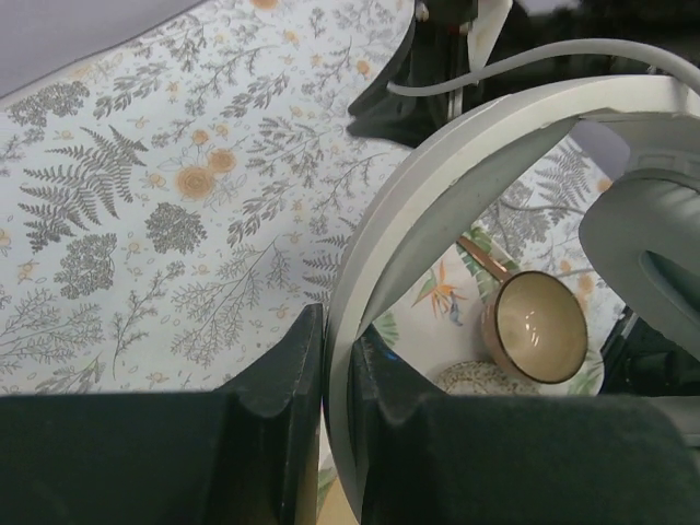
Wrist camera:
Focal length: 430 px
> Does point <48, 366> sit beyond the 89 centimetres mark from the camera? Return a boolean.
False
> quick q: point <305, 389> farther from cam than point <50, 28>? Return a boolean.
False
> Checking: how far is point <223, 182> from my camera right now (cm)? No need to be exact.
49 centimetres.
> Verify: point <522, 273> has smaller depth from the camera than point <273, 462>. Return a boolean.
False
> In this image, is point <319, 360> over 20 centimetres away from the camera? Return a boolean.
False
